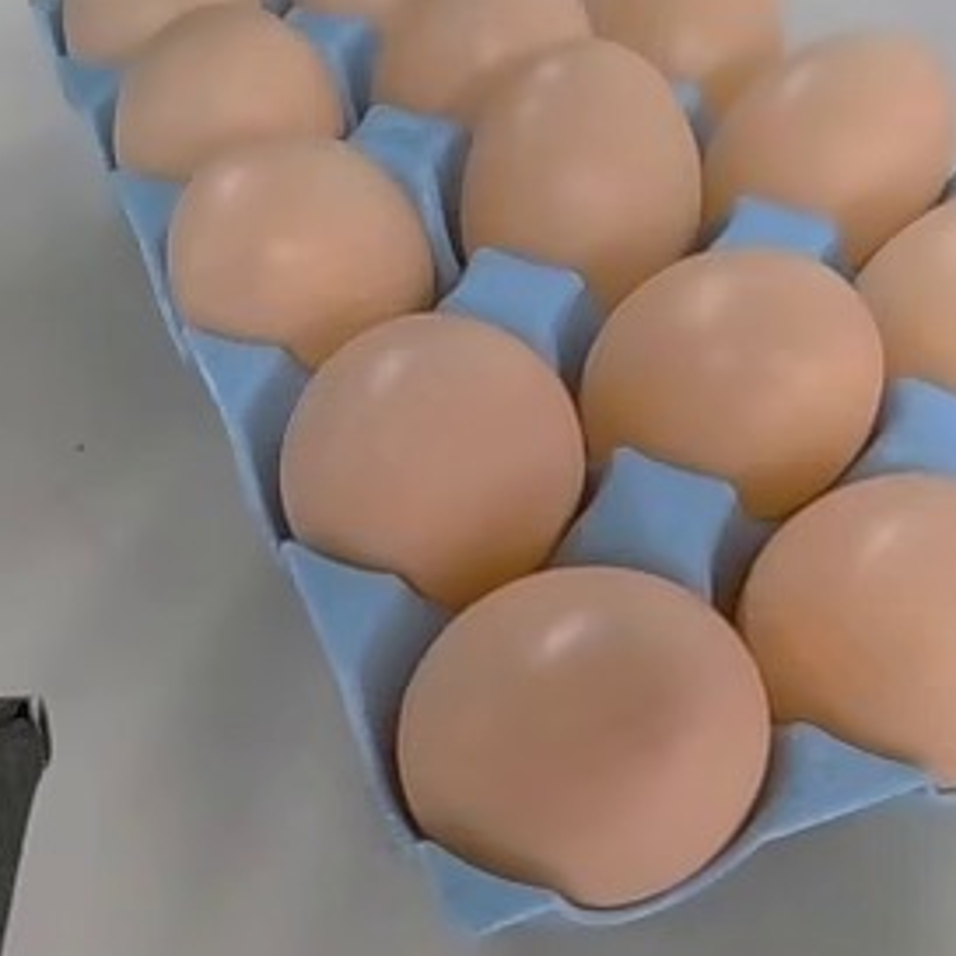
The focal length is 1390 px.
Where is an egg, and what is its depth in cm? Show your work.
Pixel: (583, 719)
Edges: (418, 668), (757, 792)
Size in the image = √((757 - 418)² + (792 - 668)²) = 361 px
Real size ≈ 4.2 cm
Depth = focal length · real size / size in the image = 1390 · 4.2 / 361 = 16.2 cm
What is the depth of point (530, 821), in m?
0.155
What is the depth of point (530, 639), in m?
0.160
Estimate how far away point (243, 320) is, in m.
0.212
